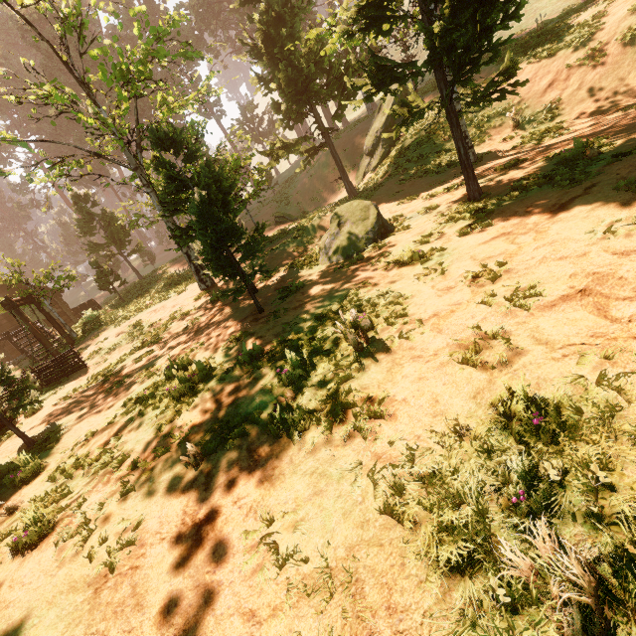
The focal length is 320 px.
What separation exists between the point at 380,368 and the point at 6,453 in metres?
10.3

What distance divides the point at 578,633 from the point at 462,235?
7.28 metres

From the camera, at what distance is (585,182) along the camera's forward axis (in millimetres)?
7031

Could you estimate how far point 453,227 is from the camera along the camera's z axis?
853cm

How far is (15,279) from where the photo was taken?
686 inches

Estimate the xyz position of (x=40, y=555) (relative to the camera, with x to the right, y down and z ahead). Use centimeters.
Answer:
(-382, 326, 438)

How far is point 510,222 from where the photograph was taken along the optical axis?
708cm

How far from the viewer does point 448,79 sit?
42.1ft

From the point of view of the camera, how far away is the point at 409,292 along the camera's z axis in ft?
20.8

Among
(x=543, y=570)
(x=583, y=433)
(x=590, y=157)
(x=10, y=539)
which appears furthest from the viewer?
(x=590, y=157)

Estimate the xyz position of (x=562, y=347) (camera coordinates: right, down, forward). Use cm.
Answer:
(270, 32, 350)

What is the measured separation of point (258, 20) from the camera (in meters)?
16.0

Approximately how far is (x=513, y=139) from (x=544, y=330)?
47.6 feet

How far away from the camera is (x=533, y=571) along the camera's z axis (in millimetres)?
1997

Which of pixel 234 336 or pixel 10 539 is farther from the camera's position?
pixel 234 336

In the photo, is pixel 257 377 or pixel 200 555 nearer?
pixel 200 555

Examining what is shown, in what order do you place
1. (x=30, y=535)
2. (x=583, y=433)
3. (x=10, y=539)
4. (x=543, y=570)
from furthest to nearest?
(x=10, y=539), (x=30, y=535), (x=583, y=433), (x=543, y=570)

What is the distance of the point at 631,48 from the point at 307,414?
1878cm

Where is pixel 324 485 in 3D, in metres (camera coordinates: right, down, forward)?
(0.07, 1.79, 3.40)

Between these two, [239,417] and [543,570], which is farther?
[239,417]

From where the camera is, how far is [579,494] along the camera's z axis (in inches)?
88.2

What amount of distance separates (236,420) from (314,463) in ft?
6.03

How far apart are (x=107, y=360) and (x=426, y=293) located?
1367 cm
